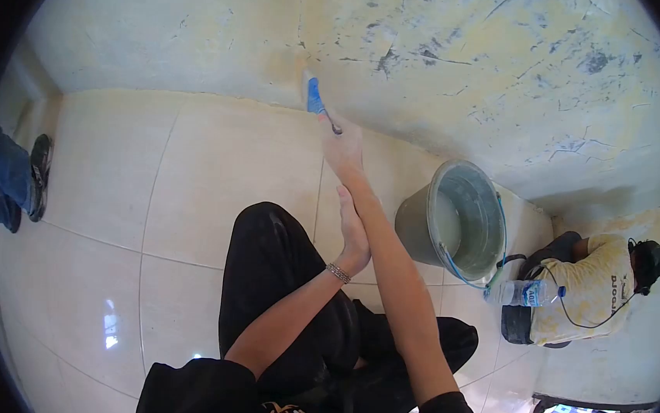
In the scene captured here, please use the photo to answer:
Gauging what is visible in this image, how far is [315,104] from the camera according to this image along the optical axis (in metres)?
0.386

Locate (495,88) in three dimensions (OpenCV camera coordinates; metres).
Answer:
(0.351, -0.261, 0.376)

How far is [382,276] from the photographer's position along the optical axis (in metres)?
0.299

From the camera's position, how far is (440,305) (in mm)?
613

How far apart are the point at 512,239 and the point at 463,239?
45.5 cm

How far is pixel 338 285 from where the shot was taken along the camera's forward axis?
1.101 feet

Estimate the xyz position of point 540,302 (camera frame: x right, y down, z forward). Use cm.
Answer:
(61.4, 27.5, 44.9)

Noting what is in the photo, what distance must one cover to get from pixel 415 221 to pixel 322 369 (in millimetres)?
405

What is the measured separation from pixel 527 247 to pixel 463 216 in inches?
22.38

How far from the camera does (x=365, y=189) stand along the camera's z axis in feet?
1.093

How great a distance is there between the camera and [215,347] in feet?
1.123

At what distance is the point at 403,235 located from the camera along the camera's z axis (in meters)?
0.582

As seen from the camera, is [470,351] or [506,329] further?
[506,329]

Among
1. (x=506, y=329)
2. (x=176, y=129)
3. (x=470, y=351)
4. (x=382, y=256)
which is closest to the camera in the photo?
(x=382, y=256)

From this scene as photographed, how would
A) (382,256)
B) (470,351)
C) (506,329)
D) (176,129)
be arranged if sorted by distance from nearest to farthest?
(382,256) < (470,351) < (176,129) < (506,329)

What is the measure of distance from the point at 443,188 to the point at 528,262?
25.11 inches

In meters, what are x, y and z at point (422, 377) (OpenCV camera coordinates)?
(0.102, 0.191, 0.202)

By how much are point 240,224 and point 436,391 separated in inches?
13.62

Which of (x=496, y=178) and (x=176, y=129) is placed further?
(x=496, y=178)

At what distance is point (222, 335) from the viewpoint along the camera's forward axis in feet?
1.105

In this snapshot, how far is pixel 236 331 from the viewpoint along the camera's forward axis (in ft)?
1.051

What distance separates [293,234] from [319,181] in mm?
245
